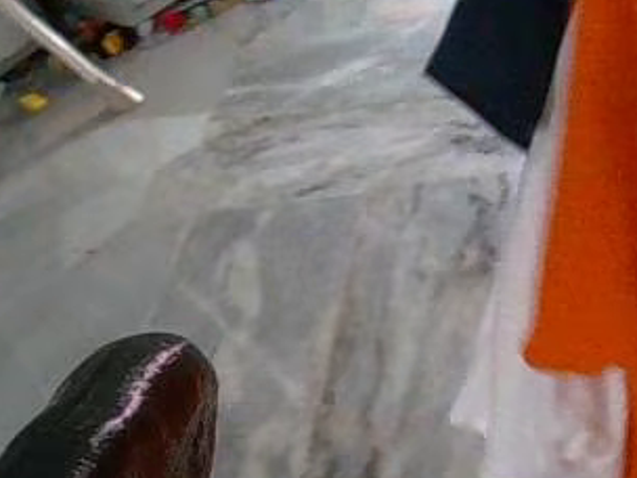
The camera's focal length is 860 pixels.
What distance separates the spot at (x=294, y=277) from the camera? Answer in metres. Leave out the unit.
1.28
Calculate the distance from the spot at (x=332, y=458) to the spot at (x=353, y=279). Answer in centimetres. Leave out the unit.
31
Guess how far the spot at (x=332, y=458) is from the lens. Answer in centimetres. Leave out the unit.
100
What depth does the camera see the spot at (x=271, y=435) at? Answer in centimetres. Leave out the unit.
106
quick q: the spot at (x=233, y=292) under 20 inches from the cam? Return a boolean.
false
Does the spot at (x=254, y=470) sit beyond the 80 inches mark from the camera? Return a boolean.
false
